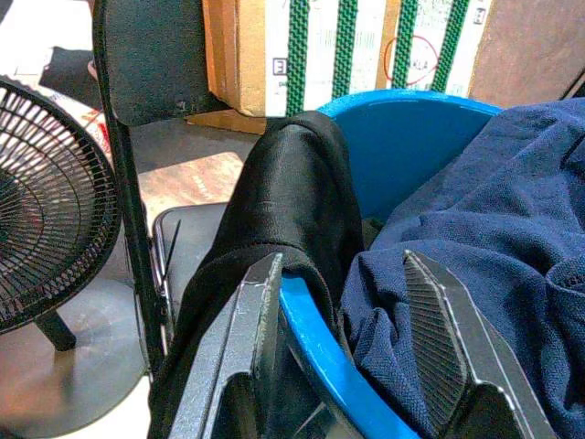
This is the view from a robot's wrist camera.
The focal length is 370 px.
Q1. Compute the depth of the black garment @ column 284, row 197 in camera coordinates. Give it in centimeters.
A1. About 18.0cm.

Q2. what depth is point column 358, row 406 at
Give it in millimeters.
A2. The camera is 119mm from point column 358, row 406.

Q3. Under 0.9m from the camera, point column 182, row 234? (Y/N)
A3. Y

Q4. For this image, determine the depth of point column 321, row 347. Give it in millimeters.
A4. 131mm.

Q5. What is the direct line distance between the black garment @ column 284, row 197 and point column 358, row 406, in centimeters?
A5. Roughly 9.7cm.

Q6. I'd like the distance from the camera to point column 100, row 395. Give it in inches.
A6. Looks like 27.0in.

